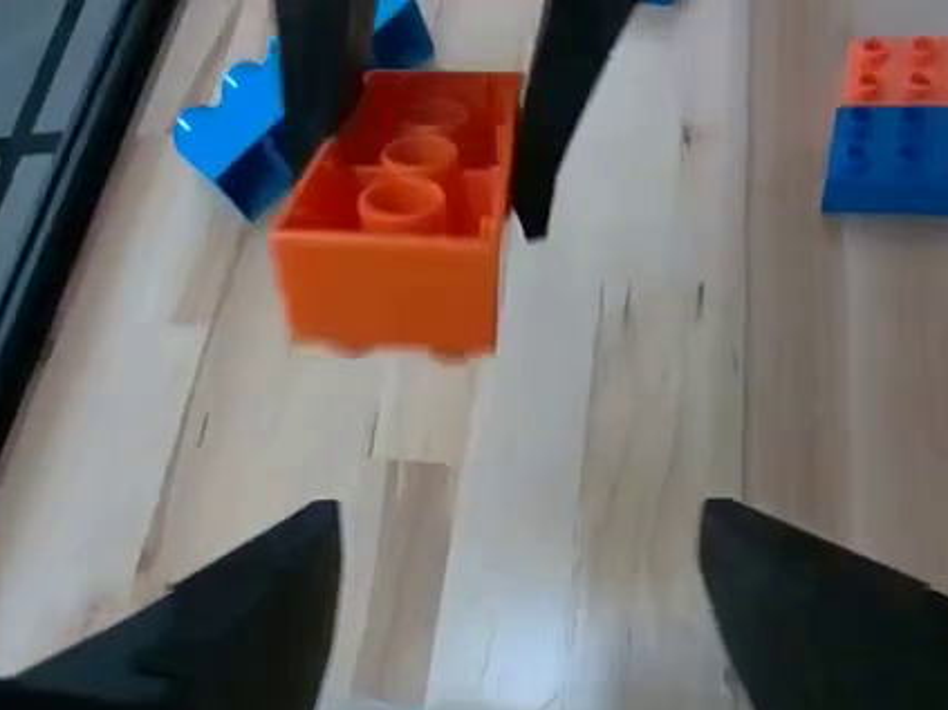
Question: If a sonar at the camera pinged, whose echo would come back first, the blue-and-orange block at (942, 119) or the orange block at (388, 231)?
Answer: The orange block

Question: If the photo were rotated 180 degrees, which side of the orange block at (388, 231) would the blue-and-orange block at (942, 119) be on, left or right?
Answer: Left

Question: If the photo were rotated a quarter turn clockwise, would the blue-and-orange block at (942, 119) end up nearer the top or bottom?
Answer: Bottom

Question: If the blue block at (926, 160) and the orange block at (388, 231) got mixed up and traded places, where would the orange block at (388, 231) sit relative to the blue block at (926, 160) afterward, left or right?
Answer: Right

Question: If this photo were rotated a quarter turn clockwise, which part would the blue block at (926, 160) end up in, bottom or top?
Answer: Bottom

